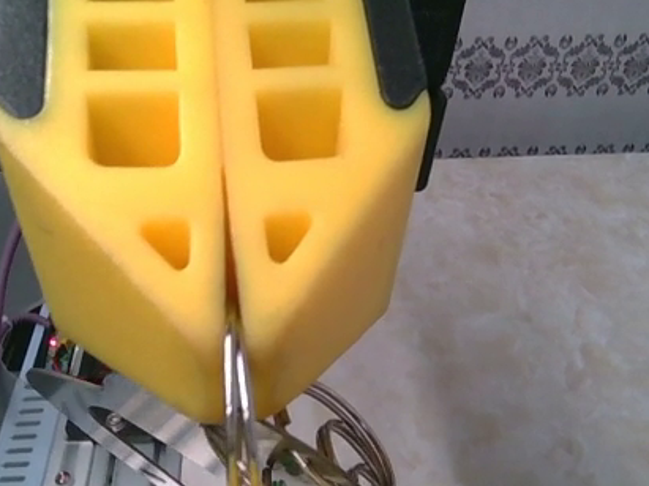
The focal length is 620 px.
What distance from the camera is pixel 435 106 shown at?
13.4cm

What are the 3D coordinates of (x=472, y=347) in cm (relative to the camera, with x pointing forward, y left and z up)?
(48.7, -11.4, -8.2)

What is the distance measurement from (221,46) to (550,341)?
1.550 feet

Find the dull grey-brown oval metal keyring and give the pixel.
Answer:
[236, 385]

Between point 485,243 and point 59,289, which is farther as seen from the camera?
point 485,243

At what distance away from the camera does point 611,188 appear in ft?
2.19

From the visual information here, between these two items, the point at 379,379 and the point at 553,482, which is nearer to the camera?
the point at 553,482

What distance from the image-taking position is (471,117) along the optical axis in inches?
29.70

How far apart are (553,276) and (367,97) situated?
52.1 cm

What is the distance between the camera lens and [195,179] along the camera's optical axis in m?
0.07

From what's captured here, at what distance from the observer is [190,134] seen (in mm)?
68

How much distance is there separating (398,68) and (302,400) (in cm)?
38.4

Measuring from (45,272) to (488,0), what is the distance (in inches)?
26.73

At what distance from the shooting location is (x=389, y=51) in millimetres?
79

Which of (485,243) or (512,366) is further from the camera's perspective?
(485,243)

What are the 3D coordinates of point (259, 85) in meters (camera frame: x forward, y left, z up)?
(0.073, 0.008, 0.018)

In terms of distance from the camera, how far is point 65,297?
0.245 ft

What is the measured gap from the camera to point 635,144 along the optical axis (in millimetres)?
801
